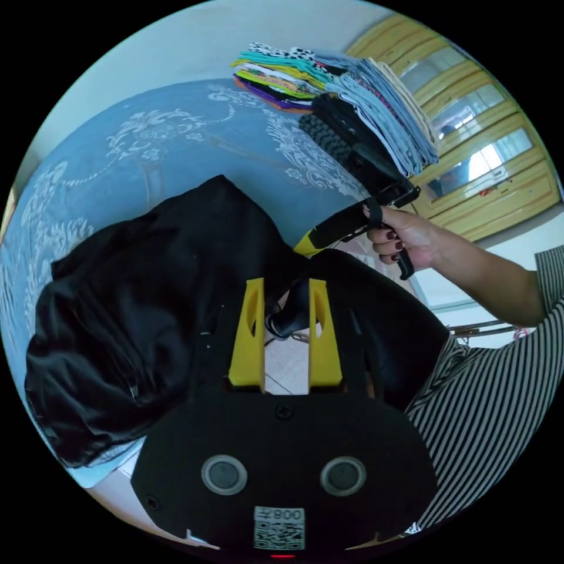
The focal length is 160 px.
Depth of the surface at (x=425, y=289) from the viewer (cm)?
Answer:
The depth is 205.1 cm.
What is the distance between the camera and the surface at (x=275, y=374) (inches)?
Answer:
41.3 in, roughly.
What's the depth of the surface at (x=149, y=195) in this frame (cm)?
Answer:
Roughly 28.0 cm from the viewpoint.
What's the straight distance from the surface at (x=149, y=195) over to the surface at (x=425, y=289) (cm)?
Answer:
Around 311.1 cm, point to point.
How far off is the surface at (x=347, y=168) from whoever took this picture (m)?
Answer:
I'd say 0.583 m.
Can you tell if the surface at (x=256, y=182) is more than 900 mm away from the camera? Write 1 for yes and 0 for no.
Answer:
0
